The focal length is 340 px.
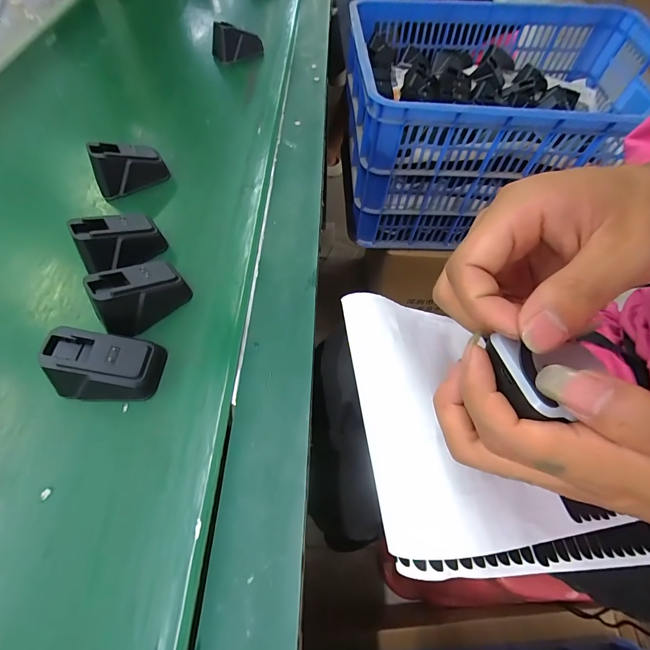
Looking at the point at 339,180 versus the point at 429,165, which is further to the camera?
the point at 339,180

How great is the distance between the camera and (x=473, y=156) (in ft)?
1.90

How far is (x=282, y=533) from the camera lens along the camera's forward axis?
19.8 cm

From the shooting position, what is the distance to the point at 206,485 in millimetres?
216

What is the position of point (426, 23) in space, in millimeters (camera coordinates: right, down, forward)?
(208, -616, 702)

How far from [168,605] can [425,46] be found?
975mm

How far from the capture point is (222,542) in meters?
0.20

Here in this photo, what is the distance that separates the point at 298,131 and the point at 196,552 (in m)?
0.41

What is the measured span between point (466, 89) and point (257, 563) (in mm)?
823

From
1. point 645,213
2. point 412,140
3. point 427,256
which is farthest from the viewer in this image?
point 427,256

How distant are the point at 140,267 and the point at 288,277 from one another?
115 mm

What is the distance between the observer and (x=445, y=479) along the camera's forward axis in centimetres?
20.4

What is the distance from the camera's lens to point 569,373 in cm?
13.4

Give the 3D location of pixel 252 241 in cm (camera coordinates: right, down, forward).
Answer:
(-6.8, -7.9, 32.2)

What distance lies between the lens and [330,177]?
141.8 centimetres

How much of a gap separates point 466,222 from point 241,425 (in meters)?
0.66

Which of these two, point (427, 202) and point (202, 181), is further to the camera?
point (202, 181)

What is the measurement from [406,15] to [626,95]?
1.558ft

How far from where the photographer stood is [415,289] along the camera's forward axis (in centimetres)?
86.2

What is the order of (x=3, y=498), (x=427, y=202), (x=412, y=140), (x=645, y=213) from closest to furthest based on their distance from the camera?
1. (x=645, y=213)
2. (x=3, y=498)
3. (x=412, y=140)
4. (x=427, y=202)

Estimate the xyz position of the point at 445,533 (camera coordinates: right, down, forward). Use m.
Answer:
(0.067, 0.116, 0.191)

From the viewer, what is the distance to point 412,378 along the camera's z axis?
0.765ft
